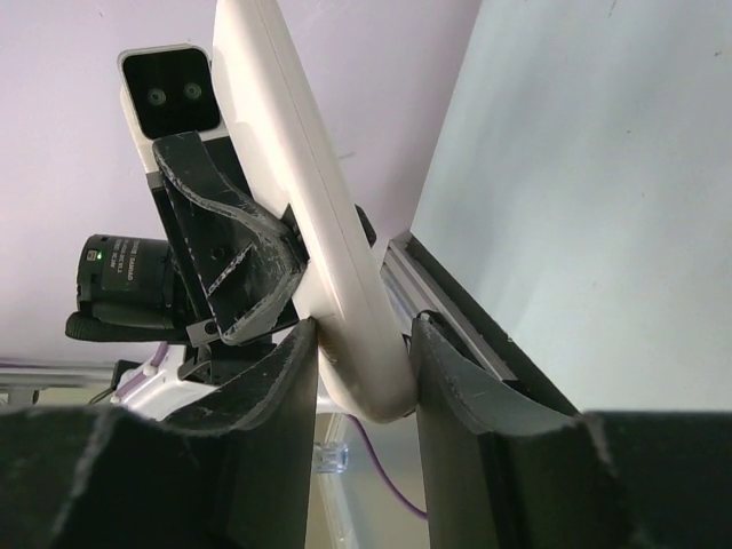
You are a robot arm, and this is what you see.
Now determine: the surface at (x=143, y=299) or the surface at (x=540, y=208), which is farther from the camera?
surface at (x=540, y=208)
From where this photo was taken, how far away is the surface at (x=342, y=339)? Use mm.
126
Let me know whether the surface at (x=607, y=220) is farther from the camera than 200 mm.
yep
At what distance from the camera does the surface at (x=530, y=144) appear? Use mm.
459
Next: the surface at (x=382, y=388) or the surface at (x=133, y=182), which is closer to the camera?
surface at (x=382, y=388)
How far is the surface at (x=530, y=144) from the surface at (x=382, y=388)? Use mm.
409
